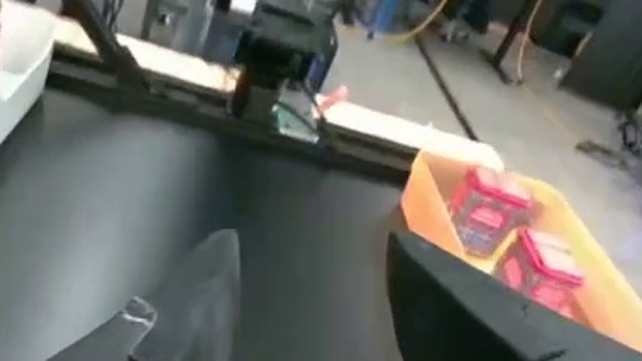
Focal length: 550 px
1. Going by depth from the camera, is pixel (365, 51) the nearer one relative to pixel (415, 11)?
yes
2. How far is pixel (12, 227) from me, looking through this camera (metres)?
The camera is 0.409m from pixel (12, 227).
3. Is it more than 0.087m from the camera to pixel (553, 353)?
no
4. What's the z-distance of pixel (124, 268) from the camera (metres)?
0.422m or so.
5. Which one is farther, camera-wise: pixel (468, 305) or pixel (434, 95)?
Pixel (434, 95), I'd say.
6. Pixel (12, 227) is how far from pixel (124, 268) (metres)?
0.092m
